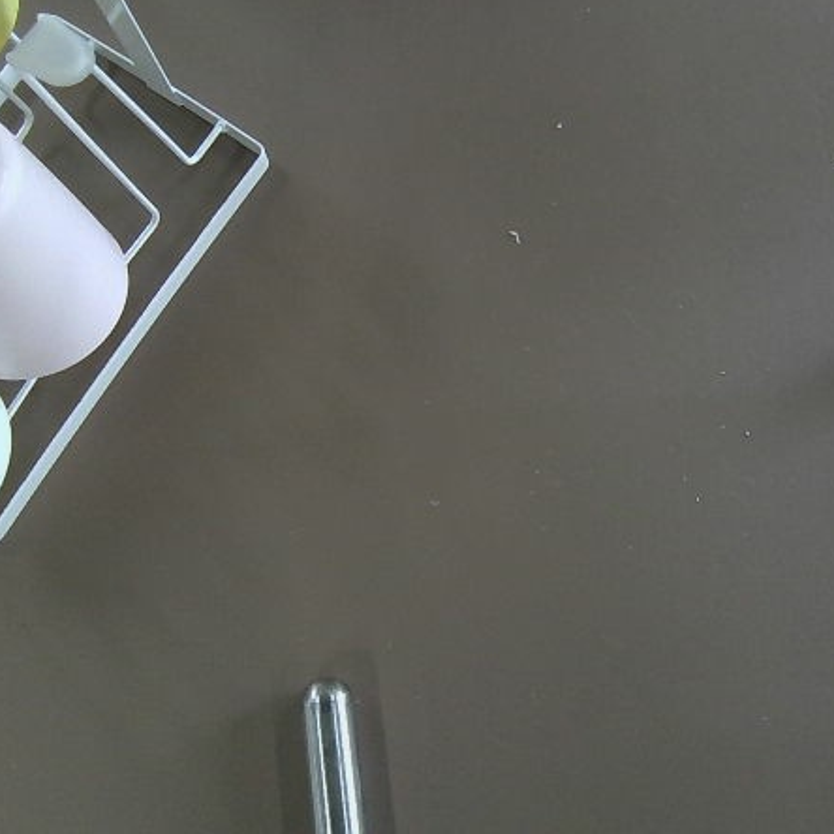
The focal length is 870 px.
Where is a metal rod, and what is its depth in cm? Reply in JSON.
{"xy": [329, 701], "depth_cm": 38.4}
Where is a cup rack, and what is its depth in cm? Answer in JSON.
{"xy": [128, 62], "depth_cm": 43.1}
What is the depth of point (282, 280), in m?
0.427
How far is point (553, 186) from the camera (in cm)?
44.0
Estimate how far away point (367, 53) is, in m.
0.447
